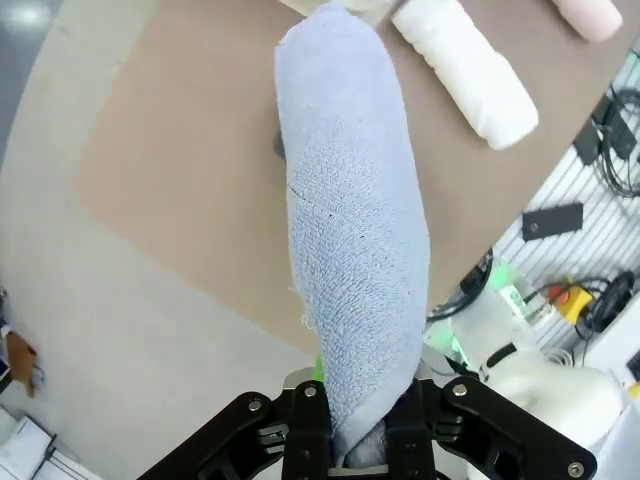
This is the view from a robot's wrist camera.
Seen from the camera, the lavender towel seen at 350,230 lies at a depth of 123 millimetres.
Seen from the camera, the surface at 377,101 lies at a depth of 143 millimetres.
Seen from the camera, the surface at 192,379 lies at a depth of 1771 millimetres.
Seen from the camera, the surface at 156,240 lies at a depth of 524 millimetres.
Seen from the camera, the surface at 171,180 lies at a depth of 487 millimetres.
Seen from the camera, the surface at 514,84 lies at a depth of 351 millimetres.
